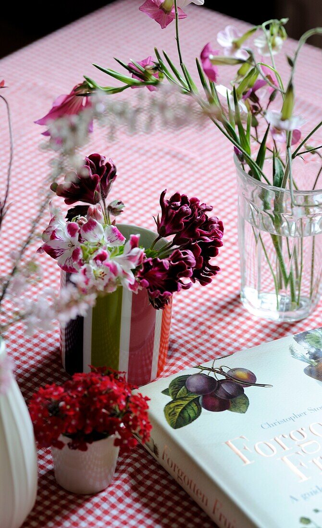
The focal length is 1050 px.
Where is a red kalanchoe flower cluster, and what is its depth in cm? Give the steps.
Location: (90, 412)
Edge pixels: (30, 413), (146, 411)
Apparent size = sqrt((146 - 30)^2 + (413 - 411)^2) = 116 px
Real size ≈ 7.5 cm
Depth = focal length * real size / apparent size = 1050 * 7.5 / 116 = 67.9 cm
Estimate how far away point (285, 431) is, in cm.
72.9
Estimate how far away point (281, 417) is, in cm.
74.0
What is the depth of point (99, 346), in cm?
77.3
